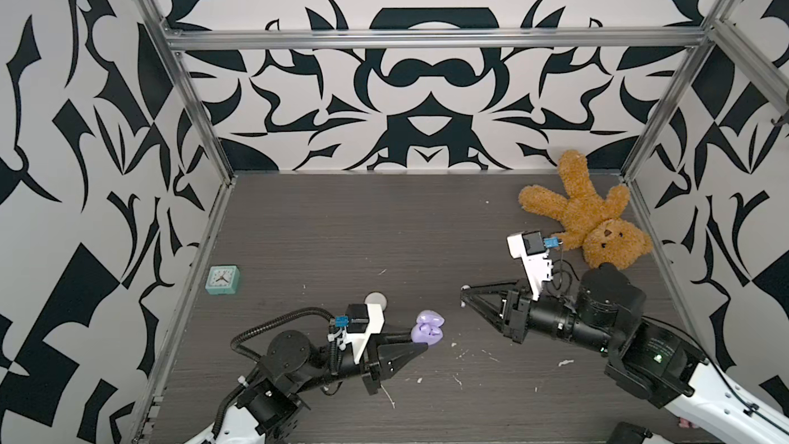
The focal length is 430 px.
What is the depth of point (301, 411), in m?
0.60
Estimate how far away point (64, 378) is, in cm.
70.3
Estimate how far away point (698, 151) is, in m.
1.01
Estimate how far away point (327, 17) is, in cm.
93.1
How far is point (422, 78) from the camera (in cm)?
106.4
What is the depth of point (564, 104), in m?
1.13
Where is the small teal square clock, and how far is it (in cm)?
(224, 279), 99.0 cm
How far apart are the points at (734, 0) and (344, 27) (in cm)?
82.0
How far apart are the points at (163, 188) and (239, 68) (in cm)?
33.8
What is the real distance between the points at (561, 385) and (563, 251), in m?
0.33
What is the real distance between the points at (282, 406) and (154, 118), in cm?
71.8
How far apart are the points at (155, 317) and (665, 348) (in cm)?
97.8
